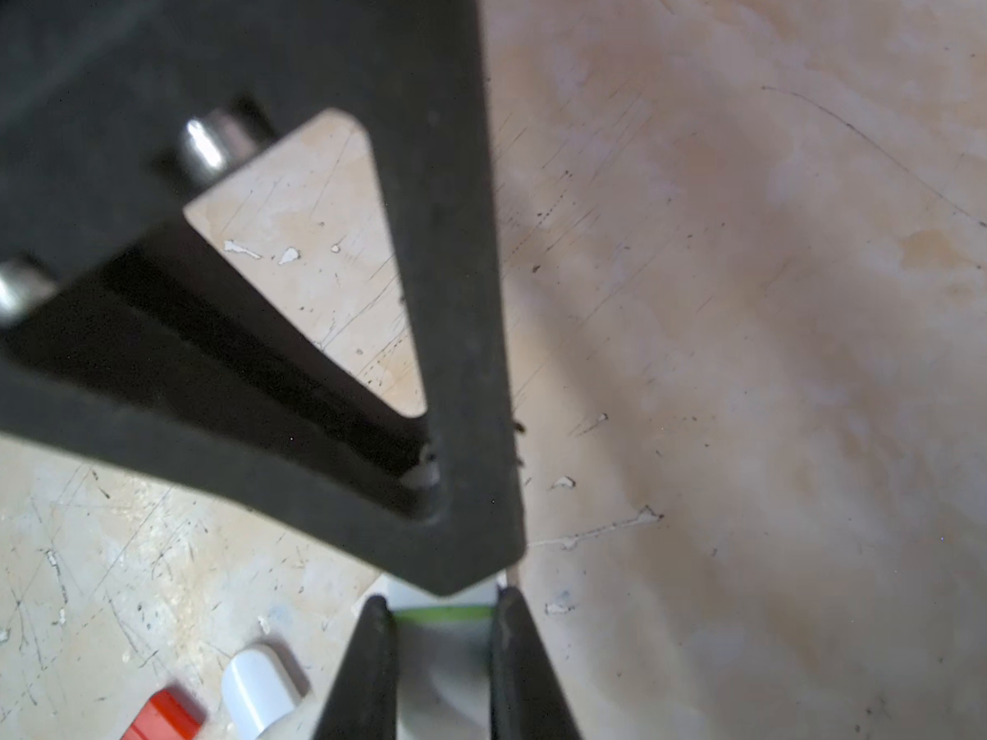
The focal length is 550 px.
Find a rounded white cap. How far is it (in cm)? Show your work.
Pixel: (260, 691)
Opposite edges: (227, 709), (286, 674)
Apparent size = √((286 - 227)² + (709 - 674)²) = 69 px
Actual size ≈ 1.9 cm
Distance = focal length × actual size / apparent size = 550 × 1.9 / 69 = 15.1 cm
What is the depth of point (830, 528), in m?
0.17
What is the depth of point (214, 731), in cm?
16.2
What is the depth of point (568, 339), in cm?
19.0
